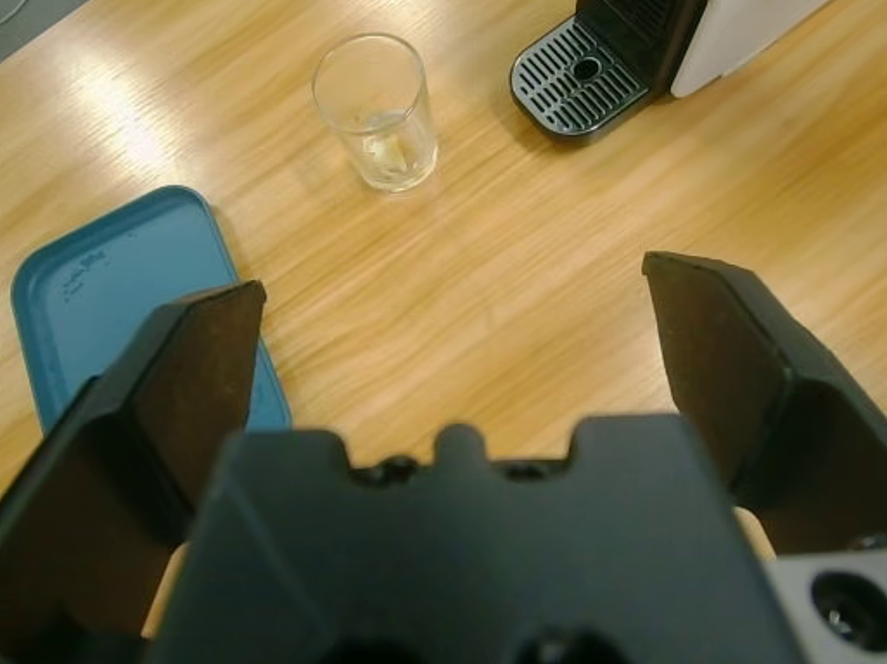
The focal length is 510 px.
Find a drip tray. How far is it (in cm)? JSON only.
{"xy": [569, 78], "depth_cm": 36.8}
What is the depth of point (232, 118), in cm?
42.1
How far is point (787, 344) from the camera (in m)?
0.08
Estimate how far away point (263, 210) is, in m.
0.40
